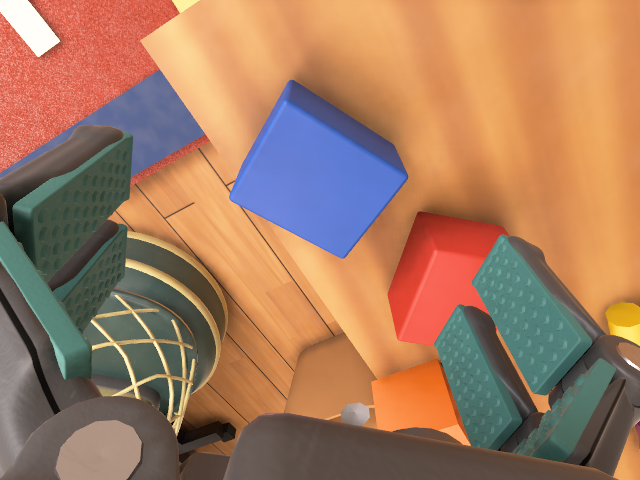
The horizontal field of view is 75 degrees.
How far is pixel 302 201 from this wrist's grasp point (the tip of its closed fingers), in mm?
47

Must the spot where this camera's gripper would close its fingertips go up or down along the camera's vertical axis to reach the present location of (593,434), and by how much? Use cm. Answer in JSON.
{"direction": "down", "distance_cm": 2.8}

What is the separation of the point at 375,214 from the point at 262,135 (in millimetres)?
58

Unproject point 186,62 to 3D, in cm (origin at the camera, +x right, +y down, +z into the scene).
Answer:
(-5.9, -7.9, 18.5)

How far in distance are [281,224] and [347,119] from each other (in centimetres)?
5.6

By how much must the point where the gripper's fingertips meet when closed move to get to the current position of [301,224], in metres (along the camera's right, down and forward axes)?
(-0.004, -0.012, 0.048)

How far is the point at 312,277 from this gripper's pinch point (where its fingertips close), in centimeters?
11.5

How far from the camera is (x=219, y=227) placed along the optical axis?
3.734ft

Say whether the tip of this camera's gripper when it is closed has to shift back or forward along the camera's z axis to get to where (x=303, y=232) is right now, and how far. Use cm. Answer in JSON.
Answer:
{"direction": "forward", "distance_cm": 5.0}

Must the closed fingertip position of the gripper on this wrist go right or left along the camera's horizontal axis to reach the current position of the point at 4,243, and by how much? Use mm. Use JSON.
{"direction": "left", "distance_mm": 46}

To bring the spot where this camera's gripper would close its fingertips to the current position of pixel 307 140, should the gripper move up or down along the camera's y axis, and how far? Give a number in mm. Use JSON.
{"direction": "up", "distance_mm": 44}

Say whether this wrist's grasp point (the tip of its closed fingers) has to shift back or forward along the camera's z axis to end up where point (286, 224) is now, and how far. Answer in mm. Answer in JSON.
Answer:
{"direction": "forward", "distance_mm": 48}

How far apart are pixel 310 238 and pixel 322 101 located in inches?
2.43

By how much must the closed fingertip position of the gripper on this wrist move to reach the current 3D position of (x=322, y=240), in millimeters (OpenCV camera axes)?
(5, -4, 52)

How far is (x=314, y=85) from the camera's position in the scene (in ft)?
0.63

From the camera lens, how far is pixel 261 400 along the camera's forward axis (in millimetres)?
1528

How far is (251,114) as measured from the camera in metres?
0.20

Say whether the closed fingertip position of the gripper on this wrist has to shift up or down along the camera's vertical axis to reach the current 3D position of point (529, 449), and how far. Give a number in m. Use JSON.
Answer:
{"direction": "down", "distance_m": 0.032}

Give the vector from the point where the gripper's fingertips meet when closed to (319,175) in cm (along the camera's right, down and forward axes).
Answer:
(0.4, -3.1, 3.5)

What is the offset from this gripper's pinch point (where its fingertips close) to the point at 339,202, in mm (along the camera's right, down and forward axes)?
(13, -21, 42)
